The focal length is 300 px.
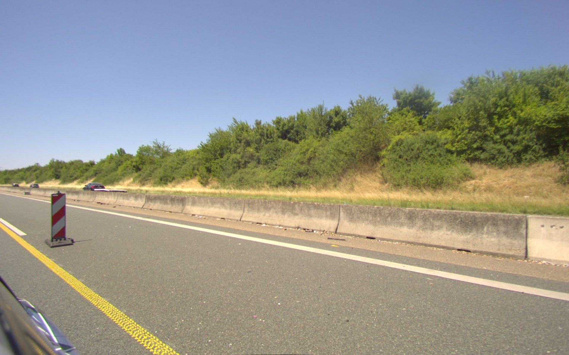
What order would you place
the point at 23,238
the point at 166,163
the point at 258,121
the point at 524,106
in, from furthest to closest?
the point at 166,163 > the point at 258,121 > the point at 524,106 > the point at 23,238

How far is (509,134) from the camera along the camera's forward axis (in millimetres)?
25416

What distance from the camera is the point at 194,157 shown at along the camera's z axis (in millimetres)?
57272

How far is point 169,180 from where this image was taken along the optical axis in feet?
185

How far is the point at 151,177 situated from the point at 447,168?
2251 inches

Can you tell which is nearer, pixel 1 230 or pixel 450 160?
pixel 1 230

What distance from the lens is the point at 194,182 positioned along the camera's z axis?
52856mm

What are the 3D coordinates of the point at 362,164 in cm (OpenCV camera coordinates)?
(966, -143, 3475)

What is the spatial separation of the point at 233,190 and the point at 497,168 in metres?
30.2

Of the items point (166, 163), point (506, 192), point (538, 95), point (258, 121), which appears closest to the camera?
point (506, 192)

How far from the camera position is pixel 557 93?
2887 cm

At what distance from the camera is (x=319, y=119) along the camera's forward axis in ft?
143

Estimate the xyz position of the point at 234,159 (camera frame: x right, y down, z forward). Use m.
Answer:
(-7.28, -2.73, 47.12)

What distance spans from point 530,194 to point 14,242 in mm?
28437

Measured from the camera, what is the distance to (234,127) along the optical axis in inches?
2374

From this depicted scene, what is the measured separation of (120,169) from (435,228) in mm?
82749

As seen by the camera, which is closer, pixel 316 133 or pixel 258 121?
pixel 316 133

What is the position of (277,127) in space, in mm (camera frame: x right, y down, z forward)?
(-393, -8029, 49429)

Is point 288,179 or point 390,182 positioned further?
point 288,179

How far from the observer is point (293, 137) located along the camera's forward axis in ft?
157

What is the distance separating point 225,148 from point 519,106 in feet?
129

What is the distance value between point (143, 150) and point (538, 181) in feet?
245

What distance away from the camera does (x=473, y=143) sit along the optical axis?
88.6ft
